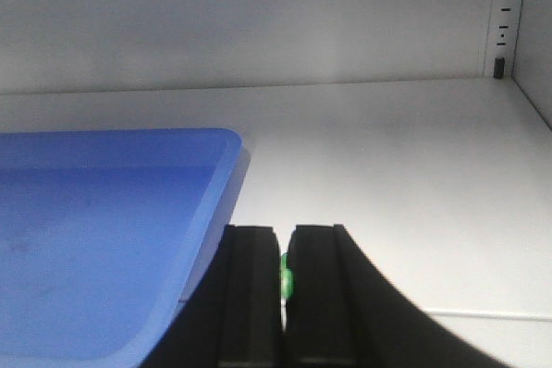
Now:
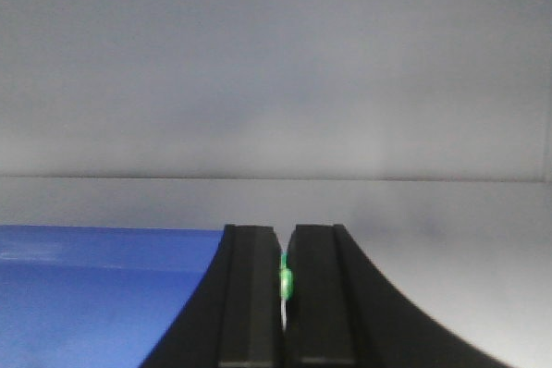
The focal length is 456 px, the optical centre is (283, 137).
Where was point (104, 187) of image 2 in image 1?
[67, 101]
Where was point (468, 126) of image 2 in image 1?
[416, 27]
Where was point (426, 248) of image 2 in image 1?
[374, 136]
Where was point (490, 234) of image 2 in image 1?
[431, 122]
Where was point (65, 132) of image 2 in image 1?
[20, 48]
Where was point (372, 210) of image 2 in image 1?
[327, 109]
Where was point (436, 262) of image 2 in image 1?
[382, 146]
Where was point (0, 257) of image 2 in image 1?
out of view
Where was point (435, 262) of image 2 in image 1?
[381, 146]
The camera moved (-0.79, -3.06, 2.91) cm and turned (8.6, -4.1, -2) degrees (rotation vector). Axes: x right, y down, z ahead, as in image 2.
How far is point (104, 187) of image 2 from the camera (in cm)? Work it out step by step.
In image 1: (67, 101)
Lens distortion: small
Corrected for the turn = (67, 101) rotated by (-8.6, 4.1, 2) degrees = (106, 163)
Shift in y = 163 - 187 = -24 px
Pixels from centre = 163 - 137 = 26 px
Depth = (focal length * move down - pixels from centre * move ahead) / shift = (456 * (-3.06) - 26 * 2.91) / (-24) = (-1395.36 - 75.66) / (-24) = -1471.02 / (-24) = 61.3 cm
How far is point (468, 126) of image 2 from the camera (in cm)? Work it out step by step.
In image 1: (416, 27)
Lens distortion: small
Corrected for the turn = (416, 27) rotated by (-8.6, 4.1, 2) degrees = (451, 101)
Shift in y = 101 - 126 = -25 px
Pixels from centre = 101 - 137 = -36 px
Depth = (focal length * move down - pixels from centre * move ahead) / shift = (456 * (-3.06) - (-36) * 2.91) / (-25) = (-1395.36 - (-104.76)) / (-25) = -1290.6 / (-25) = 51.6 cm
